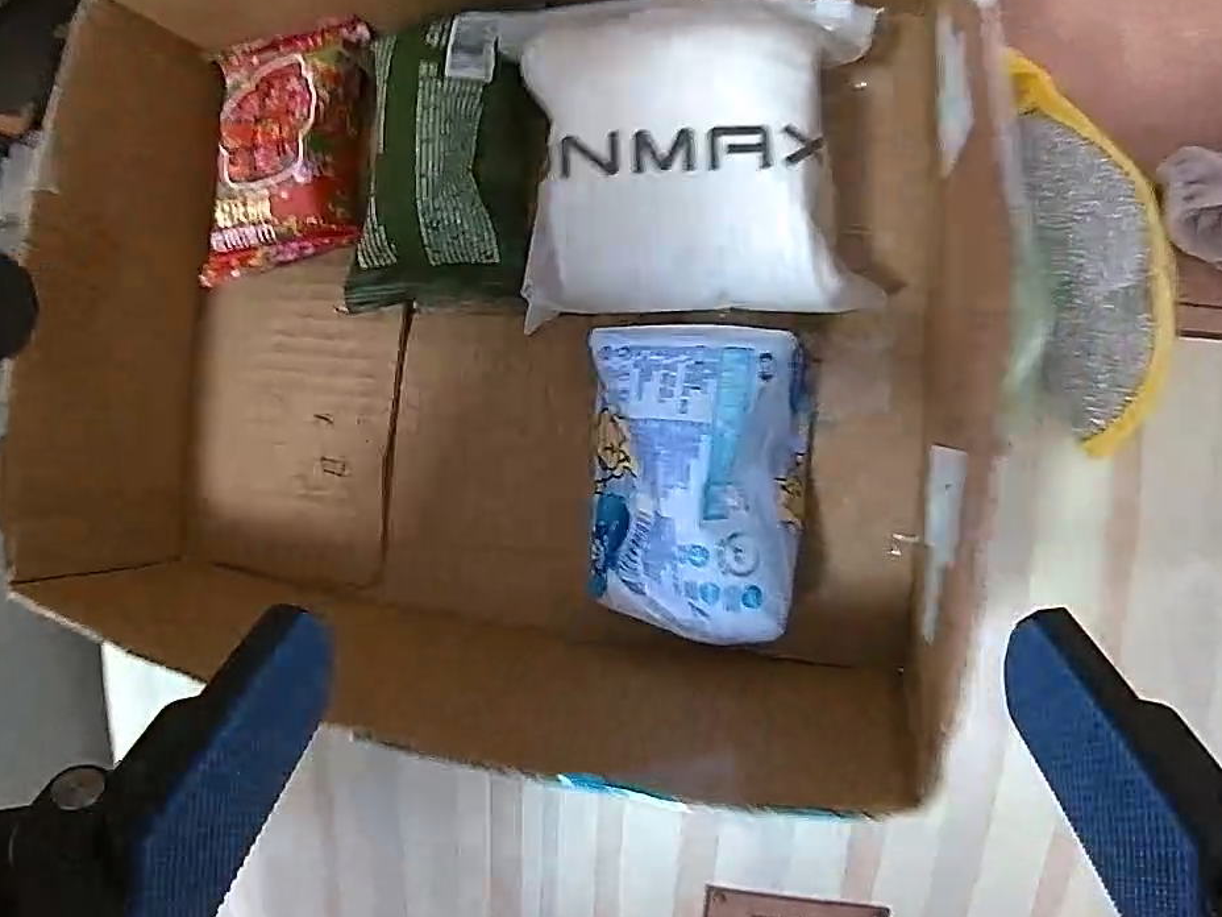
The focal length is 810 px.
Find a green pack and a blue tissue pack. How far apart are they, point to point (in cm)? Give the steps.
Green pack: at (443, 160), depth ≈ 26.8 cm
Blue tissue pack: at (699, 489), depth ≈ 22.9 cm
Gap in the image plane ≈ 13.8 cm
Depth gap = 26.8 - 22.9 = 3.9 cm
Distance = sqrt(gap in the image plane^2 + depth gap^2) = sqrt(13.8^2 + 3.9^2) = 14.3 cm
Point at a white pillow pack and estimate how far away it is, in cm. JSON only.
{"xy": [686, 146], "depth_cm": 22.6}
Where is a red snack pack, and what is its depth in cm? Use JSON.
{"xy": [285, 153], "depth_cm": 28.9}
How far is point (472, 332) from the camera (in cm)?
30.3
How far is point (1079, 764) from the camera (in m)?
0.08
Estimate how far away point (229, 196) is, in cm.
29.3
